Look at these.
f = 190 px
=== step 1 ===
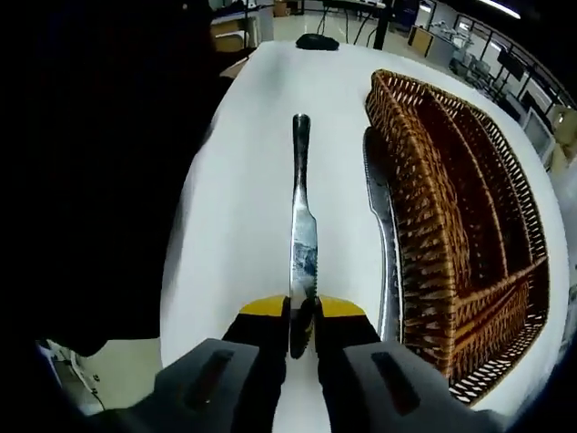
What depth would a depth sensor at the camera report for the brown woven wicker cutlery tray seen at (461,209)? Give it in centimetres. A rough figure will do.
13
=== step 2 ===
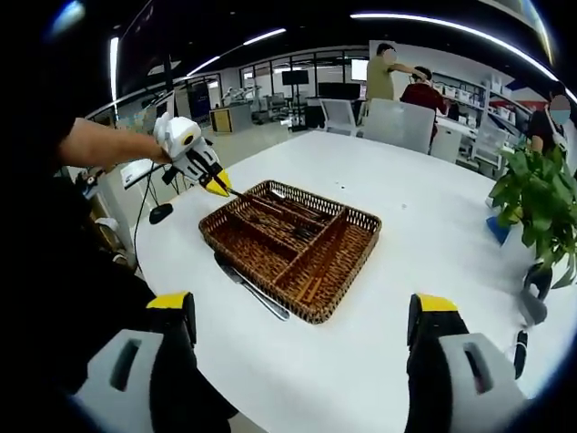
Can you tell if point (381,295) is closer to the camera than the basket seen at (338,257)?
yes
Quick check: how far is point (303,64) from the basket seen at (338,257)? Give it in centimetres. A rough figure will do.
669
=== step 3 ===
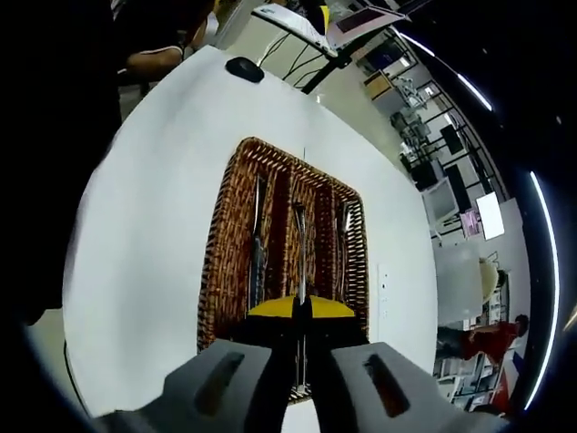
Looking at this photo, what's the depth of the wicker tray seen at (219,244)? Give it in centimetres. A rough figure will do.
18
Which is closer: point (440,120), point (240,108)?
point (240,108)
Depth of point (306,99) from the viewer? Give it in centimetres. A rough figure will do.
48
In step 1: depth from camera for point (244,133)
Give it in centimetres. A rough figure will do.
19
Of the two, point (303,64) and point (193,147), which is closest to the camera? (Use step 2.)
point (193,147)
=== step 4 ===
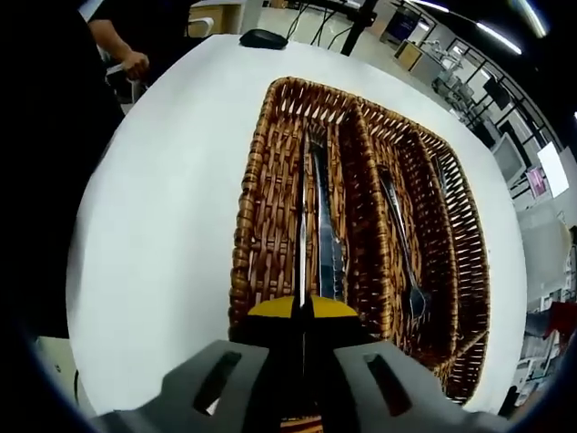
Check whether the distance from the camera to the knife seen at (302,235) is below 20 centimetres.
yes
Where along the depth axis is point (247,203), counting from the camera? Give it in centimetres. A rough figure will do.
10
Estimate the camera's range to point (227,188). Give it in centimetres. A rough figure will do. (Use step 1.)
16
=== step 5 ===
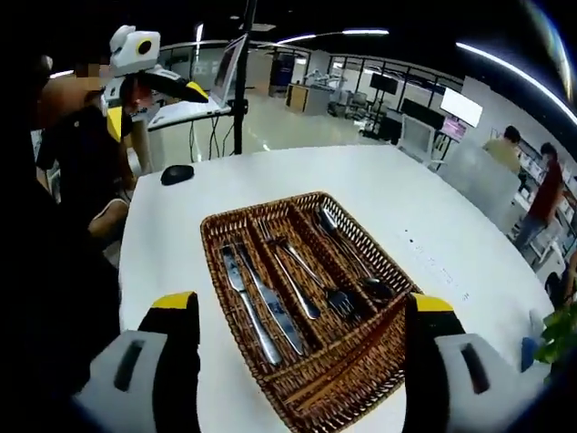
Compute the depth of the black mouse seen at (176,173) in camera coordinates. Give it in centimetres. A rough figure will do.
44
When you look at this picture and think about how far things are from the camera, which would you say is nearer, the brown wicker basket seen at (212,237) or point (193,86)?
point (193,86)
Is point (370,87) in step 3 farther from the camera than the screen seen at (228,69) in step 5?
yes
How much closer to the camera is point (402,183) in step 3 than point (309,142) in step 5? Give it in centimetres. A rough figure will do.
223
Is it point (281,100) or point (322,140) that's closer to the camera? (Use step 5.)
point (322,140)
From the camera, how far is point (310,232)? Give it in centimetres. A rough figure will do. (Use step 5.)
32
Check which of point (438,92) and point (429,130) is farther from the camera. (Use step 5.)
point (438,92)
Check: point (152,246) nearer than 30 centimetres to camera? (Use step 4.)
yes
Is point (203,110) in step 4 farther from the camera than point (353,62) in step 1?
no
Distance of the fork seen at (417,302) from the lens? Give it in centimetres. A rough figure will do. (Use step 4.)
13
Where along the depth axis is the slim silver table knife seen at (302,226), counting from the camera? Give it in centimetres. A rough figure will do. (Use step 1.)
14
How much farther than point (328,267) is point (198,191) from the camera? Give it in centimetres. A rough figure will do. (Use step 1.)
3
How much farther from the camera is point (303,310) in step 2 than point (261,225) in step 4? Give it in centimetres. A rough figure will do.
12
